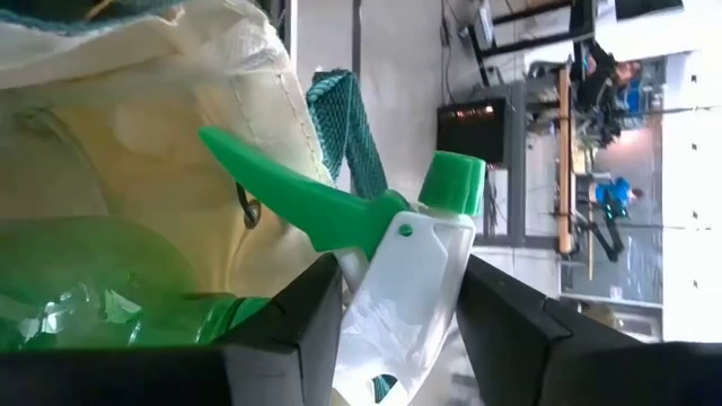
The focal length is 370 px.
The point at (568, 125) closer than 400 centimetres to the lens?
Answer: yes
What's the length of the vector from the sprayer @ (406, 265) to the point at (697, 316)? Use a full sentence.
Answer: The sprayer @ (406, 265) and the point at (697, 316) are 419 centimetres apart.
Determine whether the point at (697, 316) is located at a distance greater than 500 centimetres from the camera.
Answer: no
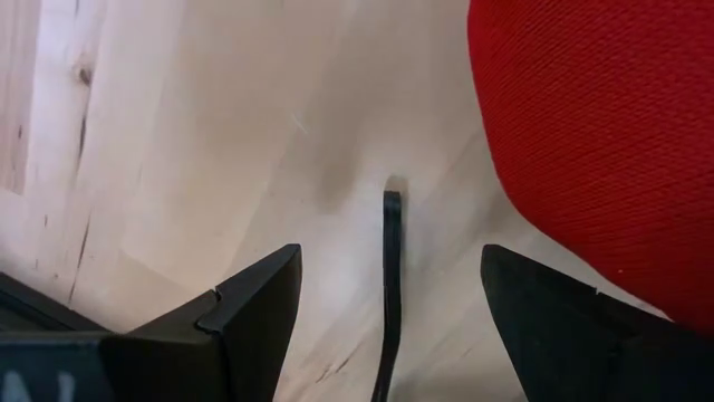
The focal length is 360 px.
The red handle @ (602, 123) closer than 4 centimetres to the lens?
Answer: no
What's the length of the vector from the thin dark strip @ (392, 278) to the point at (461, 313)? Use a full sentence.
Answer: The thin dark strip @ (392, 278) and the point at (461, 313) are 3 centimetres apart.
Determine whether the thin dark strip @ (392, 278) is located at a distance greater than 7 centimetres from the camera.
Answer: yes
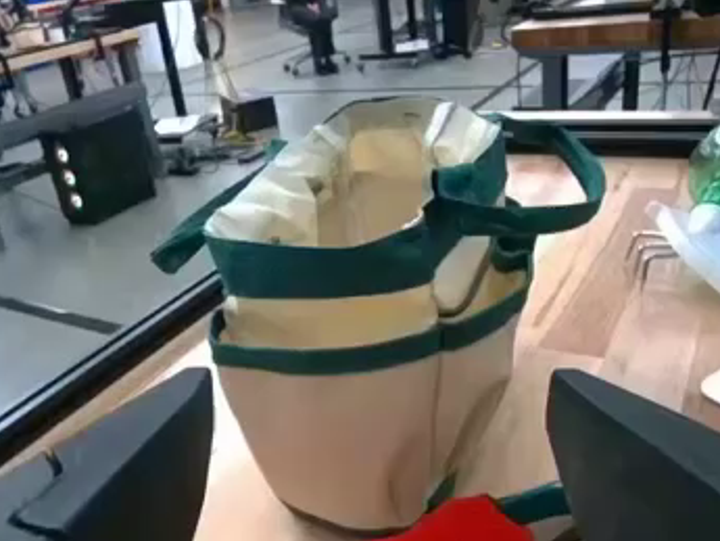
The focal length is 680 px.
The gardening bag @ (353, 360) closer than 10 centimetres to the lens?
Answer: no
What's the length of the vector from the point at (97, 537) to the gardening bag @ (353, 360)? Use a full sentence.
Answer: The point at (97, 537) and the gardening bag @ (353, 360) are 18 centimetres apart.
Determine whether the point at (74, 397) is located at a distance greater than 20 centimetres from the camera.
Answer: yes
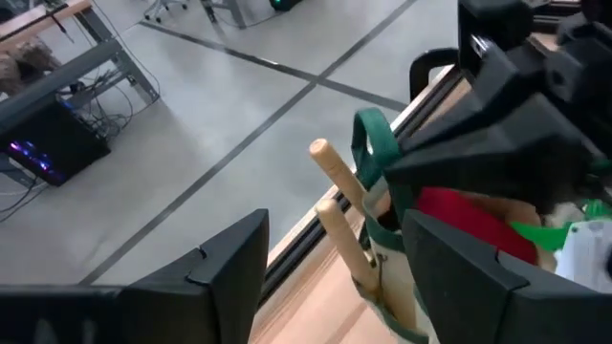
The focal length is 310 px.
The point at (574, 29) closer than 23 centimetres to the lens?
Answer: yes
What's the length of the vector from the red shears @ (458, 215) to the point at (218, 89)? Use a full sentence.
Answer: The red shears @ (458, 215) and the point at (218, 89) are 255 centimetres apart.
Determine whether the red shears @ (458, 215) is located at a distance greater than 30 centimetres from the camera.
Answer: no
